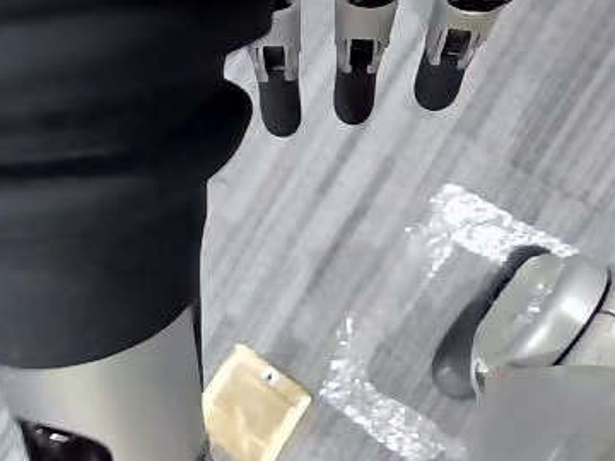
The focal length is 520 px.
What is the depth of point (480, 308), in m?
0.567
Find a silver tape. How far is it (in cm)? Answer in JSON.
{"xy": [484, 221], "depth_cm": 57.9}
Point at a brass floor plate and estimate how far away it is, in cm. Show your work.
Location: (257, 407)
Edge pixels: (222, 447), (277, 371)
Apparent size = √((277 - 222)² + (447 - 371)²) = 94 px
Physical size ≈ 10.4 cm
Depth = focal length · physical size / apparent size = 520 · 10.4 / 94 = 57.5 cm
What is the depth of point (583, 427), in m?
0.217
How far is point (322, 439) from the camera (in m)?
0.561
